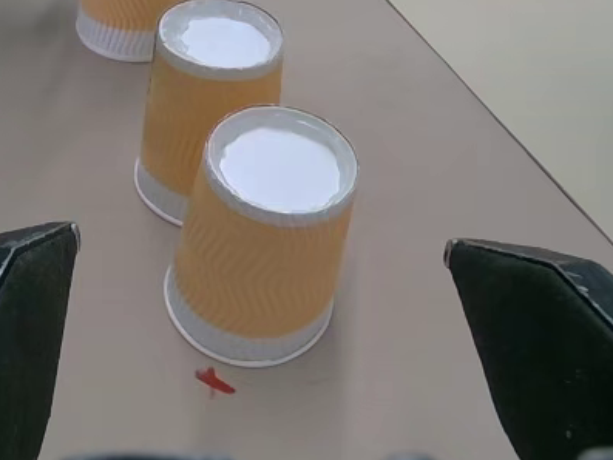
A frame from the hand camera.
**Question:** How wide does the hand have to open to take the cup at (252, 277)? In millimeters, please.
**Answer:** about 60mm

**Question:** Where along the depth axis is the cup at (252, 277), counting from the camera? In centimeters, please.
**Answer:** about 21.2cm

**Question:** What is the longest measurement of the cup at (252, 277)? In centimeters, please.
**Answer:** about 10.3cm

